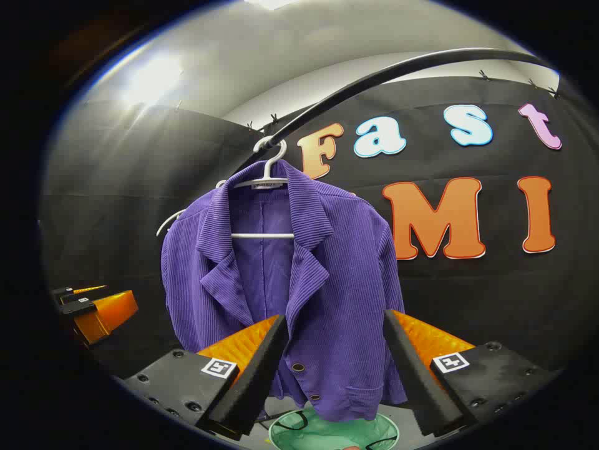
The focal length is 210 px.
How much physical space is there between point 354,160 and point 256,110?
1819 mm

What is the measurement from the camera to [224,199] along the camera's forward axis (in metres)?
0.316

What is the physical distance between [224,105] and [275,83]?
0.749 metres

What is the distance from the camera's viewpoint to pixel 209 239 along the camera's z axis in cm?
30.3

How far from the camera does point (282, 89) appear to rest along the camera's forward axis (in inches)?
68.29

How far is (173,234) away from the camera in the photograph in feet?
1.071

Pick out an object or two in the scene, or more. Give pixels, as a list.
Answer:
- dark curved rail [379, 78]
- purple corduroy jacket [297, 287]
- laundry hamper [334, 435]
- white hanger [266, 181]

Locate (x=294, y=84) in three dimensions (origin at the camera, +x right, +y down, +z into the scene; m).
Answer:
(-0.128, -1.674, 1.615)

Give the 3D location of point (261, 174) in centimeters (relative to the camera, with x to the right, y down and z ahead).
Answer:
(-7.0, -10.2, 34.7)

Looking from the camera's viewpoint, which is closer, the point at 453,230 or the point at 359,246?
the point at 359,246

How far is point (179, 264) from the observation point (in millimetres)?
317

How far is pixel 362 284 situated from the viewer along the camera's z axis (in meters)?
0.258

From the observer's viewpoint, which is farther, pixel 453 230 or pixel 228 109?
pixel 228 109

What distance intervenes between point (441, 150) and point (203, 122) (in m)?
1.374

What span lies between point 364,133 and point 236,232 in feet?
2.667

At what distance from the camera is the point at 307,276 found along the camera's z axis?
0.829 feet

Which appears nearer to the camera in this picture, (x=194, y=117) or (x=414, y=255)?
(x=414, y=255)

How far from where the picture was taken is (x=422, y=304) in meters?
0.587
